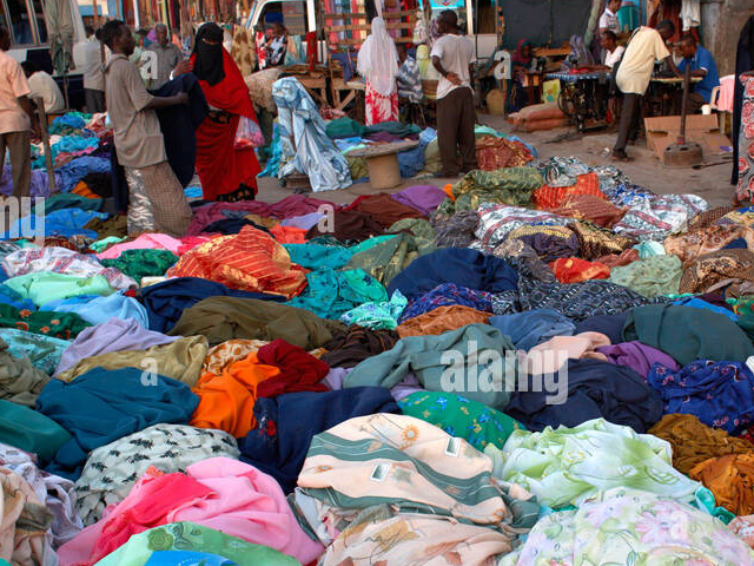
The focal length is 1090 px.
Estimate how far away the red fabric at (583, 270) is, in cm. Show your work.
Opposite edges: (552, 271), (609, 267)
True size ≈ 36.7 cm
Size in the image = √((609 − 552)² + (271 − 267)²) = 57 px
Depth = focal length × true size / size in the image = 1090 × 36.7 / 57 = 701.8 cm
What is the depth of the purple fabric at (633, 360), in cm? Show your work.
Opposite edges: (598, 348), (678, 367)
True size ≈ 39.7 cm
Size in the image = √((678 − 598)² + (367 − 348)²) = 82 px
Depth = focal length × true size / size in the image = 1090 × 39.7 / 82 = 527.7 cm
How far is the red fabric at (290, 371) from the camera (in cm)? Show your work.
Opposite edges: (259, 364), (327, 364)
True size ≈ 32.4 cm
Size in the image = 327 − 259 = 68 px
Depth = focal length × true size / size in the image = 1090 × 32.4 / 68 = 519.4 cm
